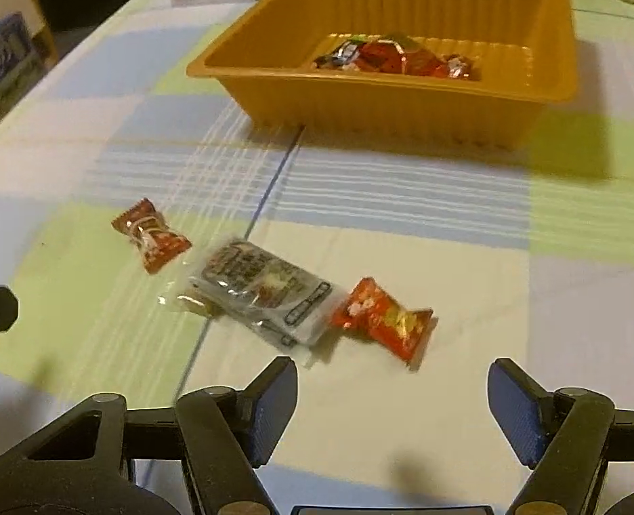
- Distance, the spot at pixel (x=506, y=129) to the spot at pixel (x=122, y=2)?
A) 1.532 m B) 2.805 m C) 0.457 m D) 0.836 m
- D)
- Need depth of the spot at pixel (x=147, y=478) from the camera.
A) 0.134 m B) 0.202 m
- B)
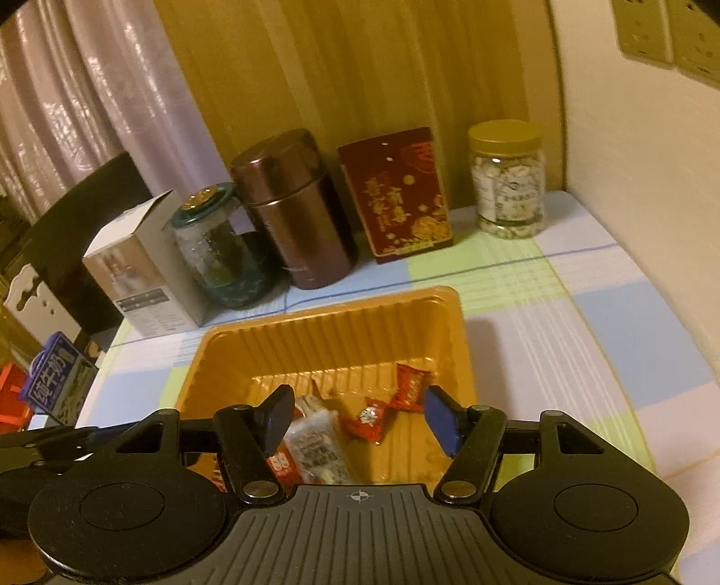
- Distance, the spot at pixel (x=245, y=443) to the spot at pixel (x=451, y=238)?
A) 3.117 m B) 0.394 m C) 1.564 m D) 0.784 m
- B)
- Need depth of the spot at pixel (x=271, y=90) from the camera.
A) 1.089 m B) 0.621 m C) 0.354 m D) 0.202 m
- C)
